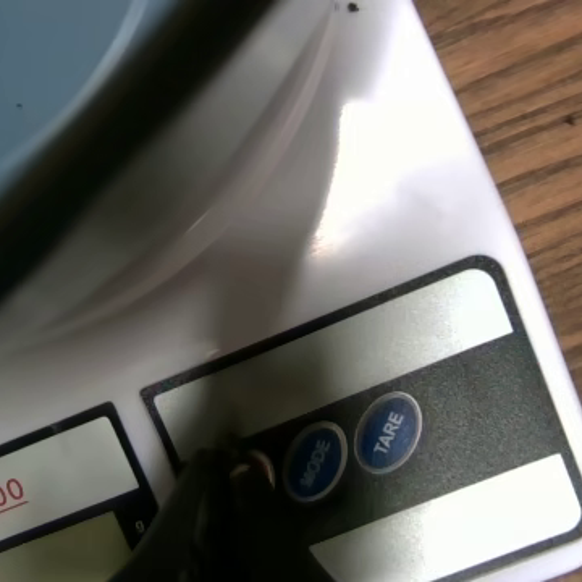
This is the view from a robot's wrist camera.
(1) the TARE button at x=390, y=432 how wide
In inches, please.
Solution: Just about 0.4 inches.
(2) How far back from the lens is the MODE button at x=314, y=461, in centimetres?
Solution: Roughly 9.7 centimetres from the viewpoint.
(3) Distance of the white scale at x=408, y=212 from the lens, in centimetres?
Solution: 9.4 centimetres.
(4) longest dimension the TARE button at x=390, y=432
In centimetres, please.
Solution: It's about 1.5 centimetres long.
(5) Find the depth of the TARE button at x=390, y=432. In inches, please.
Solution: Close to 3.8 inches.
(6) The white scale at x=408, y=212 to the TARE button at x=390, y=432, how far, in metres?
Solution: About 0.040 metres.
